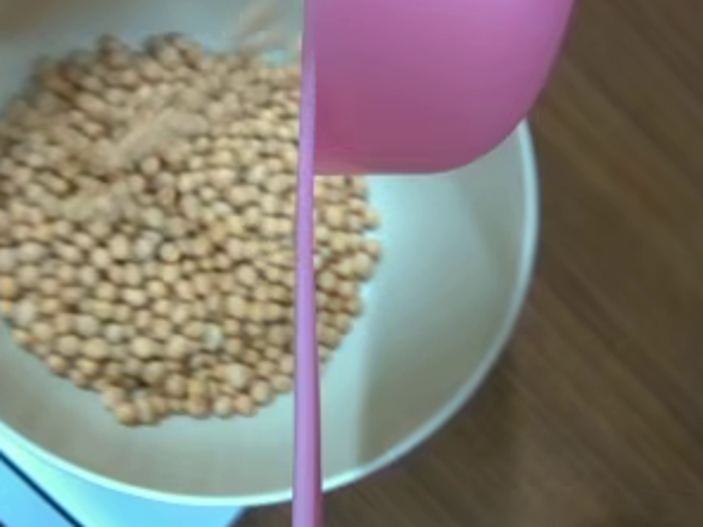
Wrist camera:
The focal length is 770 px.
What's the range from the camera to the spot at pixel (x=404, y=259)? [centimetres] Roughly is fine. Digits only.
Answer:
25
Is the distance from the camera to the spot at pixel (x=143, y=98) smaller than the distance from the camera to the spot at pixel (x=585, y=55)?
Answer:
Yes.
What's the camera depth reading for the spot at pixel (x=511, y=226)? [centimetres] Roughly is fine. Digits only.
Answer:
22
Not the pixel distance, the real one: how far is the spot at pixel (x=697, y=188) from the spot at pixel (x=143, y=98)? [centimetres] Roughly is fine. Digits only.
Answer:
26
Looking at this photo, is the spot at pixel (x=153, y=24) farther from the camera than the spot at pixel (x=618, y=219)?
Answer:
No.
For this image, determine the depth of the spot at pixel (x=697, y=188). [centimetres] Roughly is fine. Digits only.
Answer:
37
